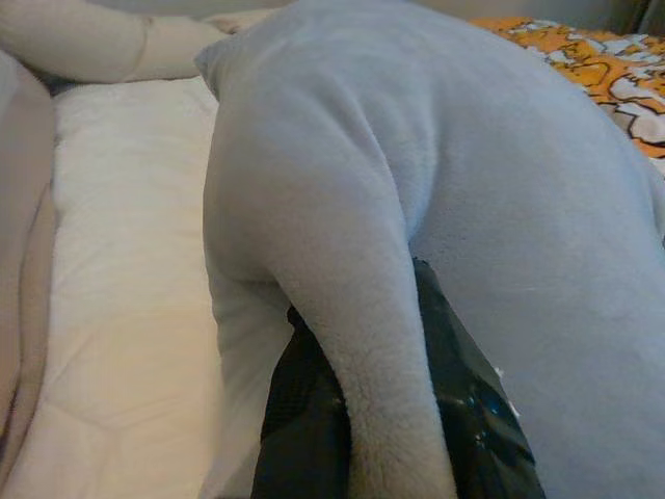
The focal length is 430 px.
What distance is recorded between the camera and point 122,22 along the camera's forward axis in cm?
90.0

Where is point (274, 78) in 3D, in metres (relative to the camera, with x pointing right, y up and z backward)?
(-0.017, 0.046, -0.111)

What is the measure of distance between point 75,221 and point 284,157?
0.534 metres

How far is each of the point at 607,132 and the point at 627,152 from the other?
0.034 ft

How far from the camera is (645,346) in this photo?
3.69 inches

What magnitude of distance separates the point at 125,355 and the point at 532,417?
14.07 inches

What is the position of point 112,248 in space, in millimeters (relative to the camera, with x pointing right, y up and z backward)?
(-258, 3, -474)

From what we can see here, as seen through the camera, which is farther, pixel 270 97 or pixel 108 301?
pixel 108 301

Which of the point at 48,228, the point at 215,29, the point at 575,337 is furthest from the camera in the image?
the point at 215,29

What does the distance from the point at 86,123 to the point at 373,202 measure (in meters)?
0.874

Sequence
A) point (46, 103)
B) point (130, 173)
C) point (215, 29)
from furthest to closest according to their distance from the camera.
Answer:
point (215, 29) → point (46, 103) → point (130, 173)

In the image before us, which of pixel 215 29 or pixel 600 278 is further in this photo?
pixel 215 29

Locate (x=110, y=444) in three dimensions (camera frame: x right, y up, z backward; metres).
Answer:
(-0.164, -0.137, -0.298)

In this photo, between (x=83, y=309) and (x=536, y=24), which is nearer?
(x=83, y=309)

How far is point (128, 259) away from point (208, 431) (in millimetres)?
239

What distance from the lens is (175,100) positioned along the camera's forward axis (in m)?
0.852

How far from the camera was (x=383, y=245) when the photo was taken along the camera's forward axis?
0.223 feet

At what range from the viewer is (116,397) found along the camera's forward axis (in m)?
0.328

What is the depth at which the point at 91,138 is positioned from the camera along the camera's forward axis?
71.1 cm

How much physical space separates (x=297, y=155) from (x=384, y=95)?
0.040 metres

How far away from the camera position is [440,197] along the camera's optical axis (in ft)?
0.357

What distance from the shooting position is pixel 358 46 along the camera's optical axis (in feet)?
0.422

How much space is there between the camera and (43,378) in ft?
1.119
